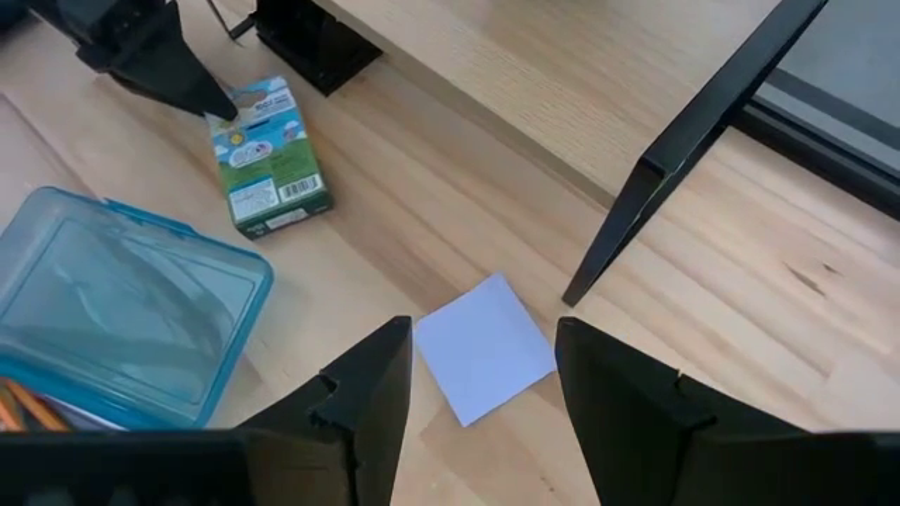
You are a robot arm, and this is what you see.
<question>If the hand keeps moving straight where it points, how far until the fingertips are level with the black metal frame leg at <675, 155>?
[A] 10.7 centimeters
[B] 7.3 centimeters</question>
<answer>[B] 7.3 centimeters</answer>
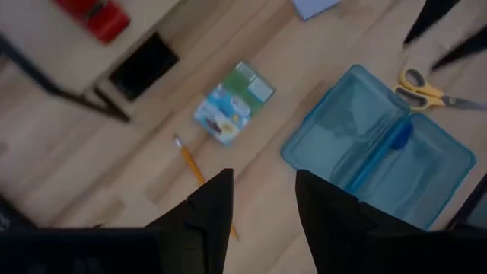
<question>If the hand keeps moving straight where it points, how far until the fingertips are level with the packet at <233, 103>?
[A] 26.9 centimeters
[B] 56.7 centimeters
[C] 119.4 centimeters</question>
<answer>[A] 26.9 centimeters</answer>
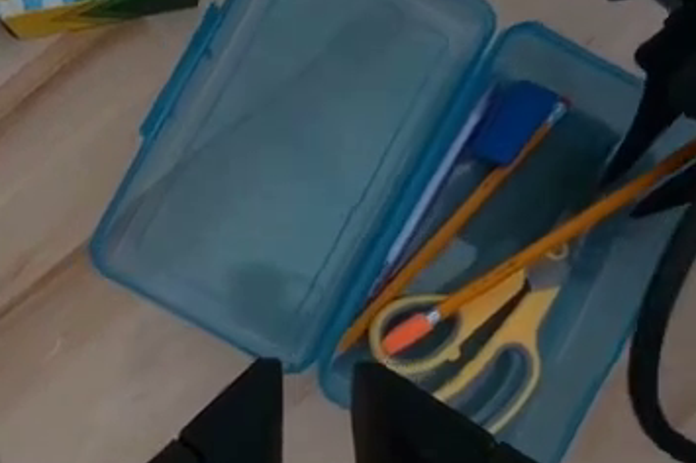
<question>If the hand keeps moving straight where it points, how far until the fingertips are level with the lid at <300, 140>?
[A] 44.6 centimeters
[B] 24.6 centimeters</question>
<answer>[B] 24.6 centimeters</answer>
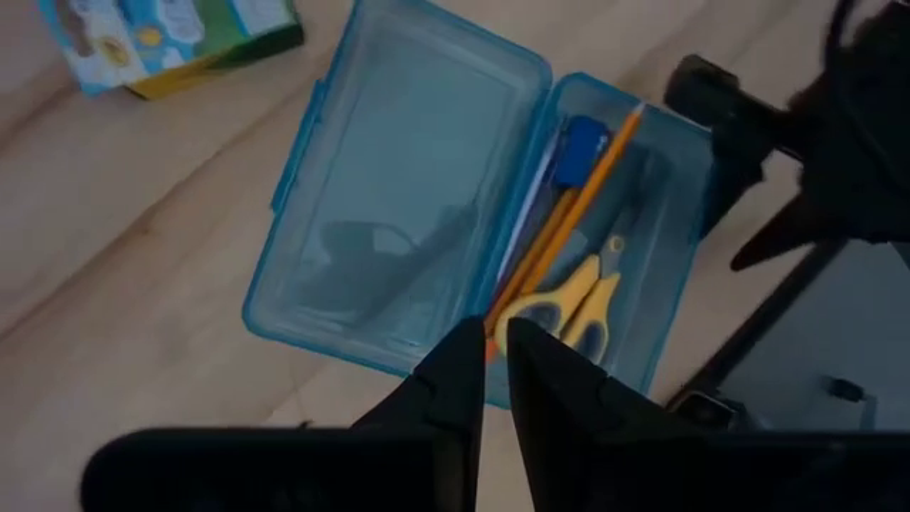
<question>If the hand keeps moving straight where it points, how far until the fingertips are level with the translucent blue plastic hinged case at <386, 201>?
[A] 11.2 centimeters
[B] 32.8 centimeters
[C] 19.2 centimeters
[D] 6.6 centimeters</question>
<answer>[C] 19.2 centimeters</answer>
